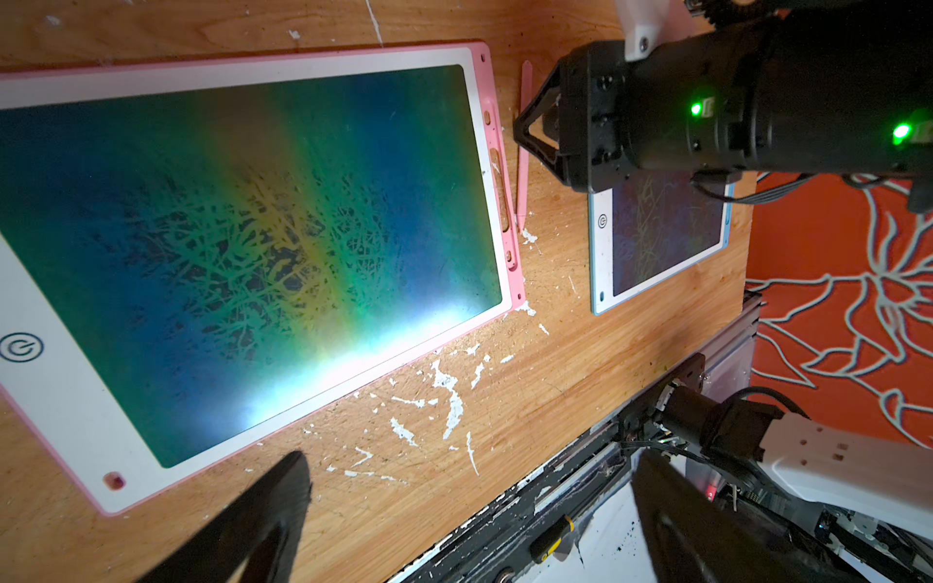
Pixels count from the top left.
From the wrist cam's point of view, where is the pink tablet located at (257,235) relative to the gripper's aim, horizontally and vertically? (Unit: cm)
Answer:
Left: 12 cm; up: 3 cm.
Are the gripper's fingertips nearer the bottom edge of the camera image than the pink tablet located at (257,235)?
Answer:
Yes.
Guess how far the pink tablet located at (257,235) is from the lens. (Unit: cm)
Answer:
Roughly 18 cm.
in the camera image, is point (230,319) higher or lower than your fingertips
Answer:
Higher.
